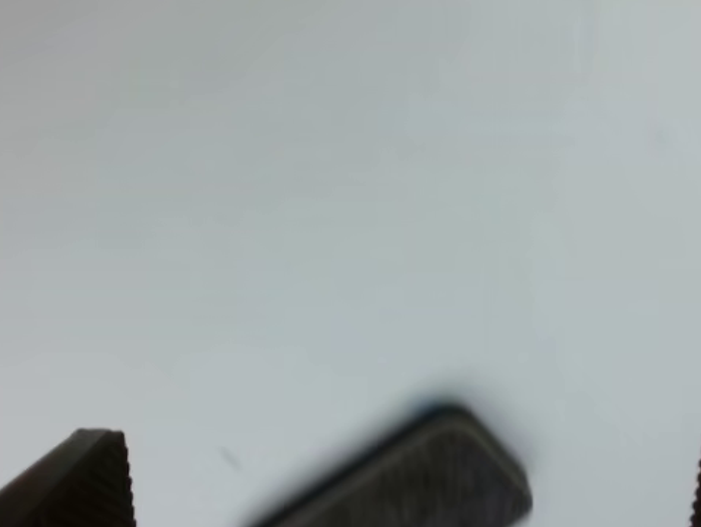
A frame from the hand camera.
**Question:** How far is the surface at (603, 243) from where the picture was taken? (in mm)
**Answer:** 258

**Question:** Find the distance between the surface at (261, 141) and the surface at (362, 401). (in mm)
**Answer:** 86

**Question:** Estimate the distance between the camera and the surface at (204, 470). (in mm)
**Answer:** 282

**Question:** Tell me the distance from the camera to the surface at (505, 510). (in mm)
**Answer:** 296

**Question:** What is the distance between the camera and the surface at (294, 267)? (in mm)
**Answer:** 262

